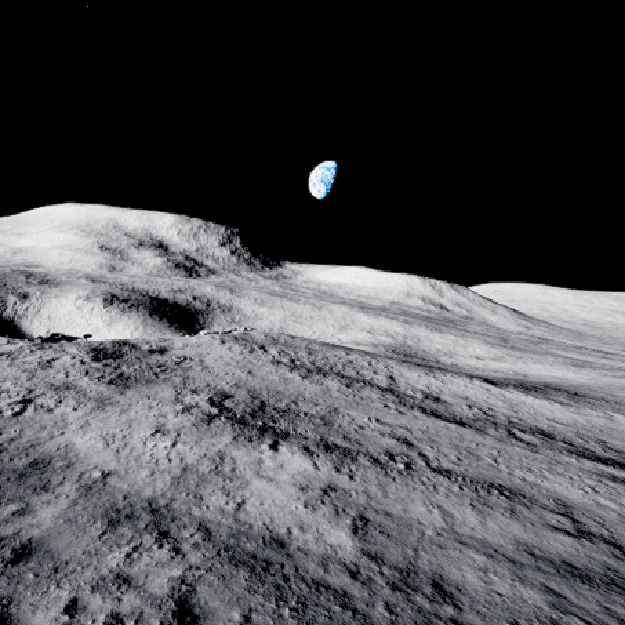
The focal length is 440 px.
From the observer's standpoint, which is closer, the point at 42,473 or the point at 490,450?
the point at 42,473

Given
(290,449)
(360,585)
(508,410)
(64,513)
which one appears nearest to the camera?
(360,585)

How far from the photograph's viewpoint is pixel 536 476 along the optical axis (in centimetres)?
1995

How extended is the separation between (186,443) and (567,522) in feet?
46.1

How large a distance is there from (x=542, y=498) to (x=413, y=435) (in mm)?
7595

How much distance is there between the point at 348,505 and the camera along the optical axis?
14.0 meters

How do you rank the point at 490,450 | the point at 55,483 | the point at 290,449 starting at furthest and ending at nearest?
1. the point at 490,450
2. the point at 290,449
3. the point at 55,483

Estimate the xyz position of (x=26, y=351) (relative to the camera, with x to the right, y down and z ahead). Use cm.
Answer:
(-2068, 294, 3088)

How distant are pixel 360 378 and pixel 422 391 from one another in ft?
17.6

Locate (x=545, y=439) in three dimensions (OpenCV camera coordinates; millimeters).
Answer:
(14567, 8129, 28168)

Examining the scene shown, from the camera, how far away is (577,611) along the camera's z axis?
9.65m

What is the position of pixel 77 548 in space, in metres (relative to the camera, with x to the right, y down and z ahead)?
(-5.24, 5.30, 9.42)

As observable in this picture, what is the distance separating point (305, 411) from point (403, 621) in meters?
17.9

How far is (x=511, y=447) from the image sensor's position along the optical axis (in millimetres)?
24562

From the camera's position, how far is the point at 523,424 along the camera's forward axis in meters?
31.6

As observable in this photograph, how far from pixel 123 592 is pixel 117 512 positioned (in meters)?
3.82

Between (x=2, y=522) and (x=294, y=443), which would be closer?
(x=2, y=522)

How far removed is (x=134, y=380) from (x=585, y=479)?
25267mm

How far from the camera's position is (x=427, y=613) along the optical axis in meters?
8.80

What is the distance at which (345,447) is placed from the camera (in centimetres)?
1990

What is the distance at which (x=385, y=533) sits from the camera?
1242 centimetres

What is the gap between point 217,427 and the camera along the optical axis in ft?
66.5
